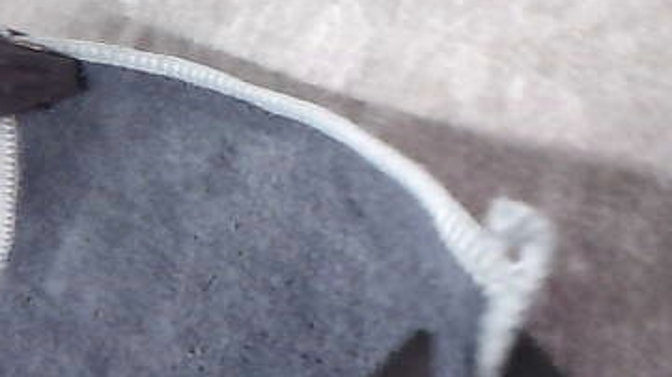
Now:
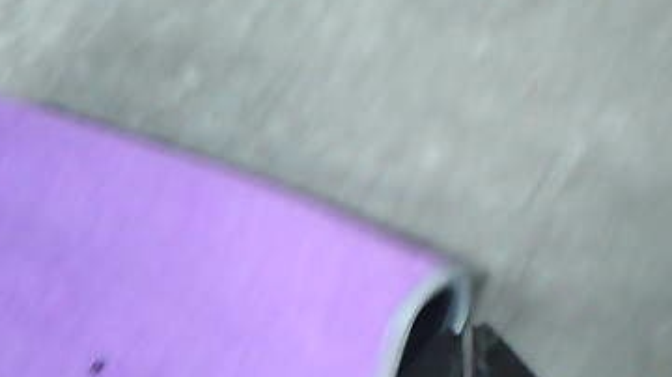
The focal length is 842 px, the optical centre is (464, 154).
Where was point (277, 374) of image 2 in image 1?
out of view
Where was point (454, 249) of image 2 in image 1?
out of view
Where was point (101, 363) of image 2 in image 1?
out of view
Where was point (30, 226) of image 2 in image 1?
out of view
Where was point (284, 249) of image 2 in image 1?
out of view
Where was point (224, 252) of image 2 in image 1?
out of view
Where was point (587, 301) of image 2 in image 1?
out of view
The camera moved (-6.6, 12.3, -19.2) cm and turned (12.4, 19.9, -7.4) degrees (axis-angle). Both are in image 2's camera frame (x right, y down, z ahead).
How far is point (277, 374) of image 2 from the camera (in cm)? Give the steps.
Match in image 1: out of view, so can't triangulate
Depth ≈ 26.8 cm
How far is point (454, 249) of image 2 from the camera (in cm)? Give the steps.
Match in image 1: out of view, so can't triangulate
Depth ≈ 28.5 cm
